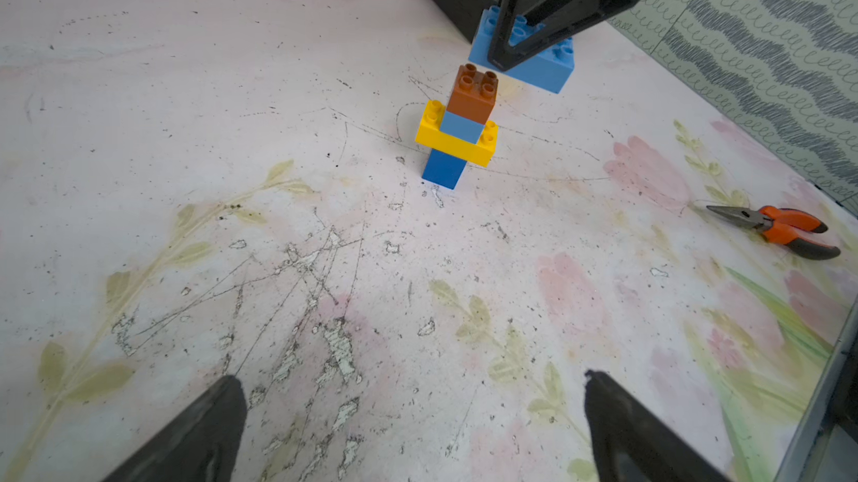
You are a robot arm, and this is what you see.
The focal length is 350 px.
Q1. Which way should I jog the tool to line it up with the long blue brick @ 543,71, left or right?
Options: left | right
A1. right

Q2. Which way should I jog the tool to line it up with the dark blue square brick @ 443,170, left or right?
Options: right | left
A2. right

Q3. Which way should I jog the tool to line it up with the light blue square @ 462,127, left or right?
Options: right | left
A3. right

